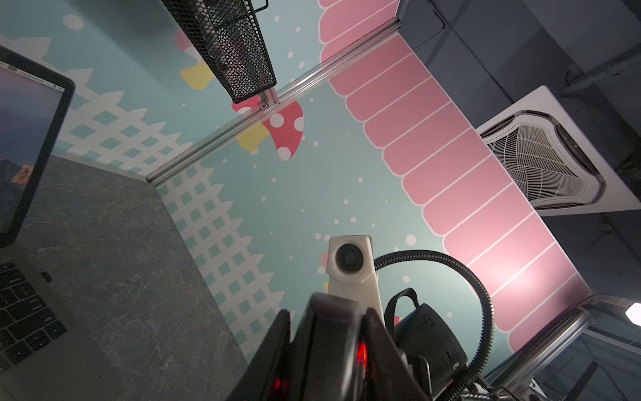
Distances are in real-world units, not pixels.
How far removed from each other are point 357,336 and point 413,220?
674 millimetres

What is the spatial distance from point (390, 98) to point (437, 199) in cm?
35.1

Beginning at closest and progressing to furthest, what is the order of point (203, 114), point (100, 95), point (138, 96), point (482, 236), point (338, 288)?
point (338, 288) < point (100, 95) < point (138, 96) < point (203, 114) < point (482, 236)

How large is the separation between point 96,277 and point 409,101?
872mm

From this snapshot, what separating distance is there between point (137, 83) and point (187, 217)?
374mm

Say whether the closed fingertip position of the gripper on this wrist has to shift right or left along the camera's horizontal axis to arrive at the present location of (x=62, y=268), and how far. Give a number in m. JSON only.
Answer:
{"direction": "left", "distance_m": 0.375}

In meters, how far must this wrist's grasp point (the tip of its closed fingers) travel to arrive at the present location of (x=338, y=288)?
0.088

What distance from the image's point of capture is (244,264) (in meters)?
0.672

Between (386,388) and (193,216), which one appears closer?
(386,388)

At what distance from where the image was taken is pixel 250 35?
297 millimetres

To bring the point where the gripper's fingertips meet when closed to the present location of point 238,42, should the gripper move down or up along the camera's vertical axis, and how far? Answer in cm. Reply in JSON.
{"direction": "up", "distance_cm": 24.2}

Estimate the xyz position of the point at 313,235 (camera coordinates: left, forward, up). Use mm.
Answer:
(31, 686, -117)

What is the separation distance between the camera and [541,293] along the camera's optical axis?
0.659 meters

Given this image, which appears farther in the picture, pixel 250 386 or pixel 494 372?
pixel 494 372

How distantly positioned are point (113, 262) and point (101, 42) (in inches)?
13.62

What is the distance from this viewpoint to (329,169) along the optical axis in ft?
2.360

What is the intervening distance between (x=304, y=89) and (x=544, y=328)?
99.2cm

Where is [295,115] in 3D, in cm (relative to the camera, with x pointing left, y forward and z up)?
(9.4, 74.9, 24.9)

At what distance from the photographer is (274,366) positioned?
0.217 feet

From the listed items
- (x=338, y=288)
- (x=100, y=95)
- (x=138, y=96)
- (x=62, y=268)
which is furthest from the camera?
(x=138, y=96)

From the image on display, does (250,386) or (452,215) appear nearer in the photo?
(250,386)

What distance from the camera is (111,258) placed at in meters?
0.398

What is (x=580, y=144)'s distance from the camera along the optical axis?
1548 millimetres

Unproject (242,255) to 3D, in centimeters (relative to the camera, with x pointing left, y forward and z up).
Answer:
(24.6, 67.6, -17.0)

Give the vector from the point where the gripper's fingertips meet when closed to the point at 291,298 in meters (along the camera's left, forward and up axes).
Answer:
(0.095, 0.562, -0.234)

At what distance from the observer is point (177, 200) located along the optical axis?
703 millimetres

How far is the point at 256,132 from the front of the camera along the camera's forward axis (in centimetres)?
73.9
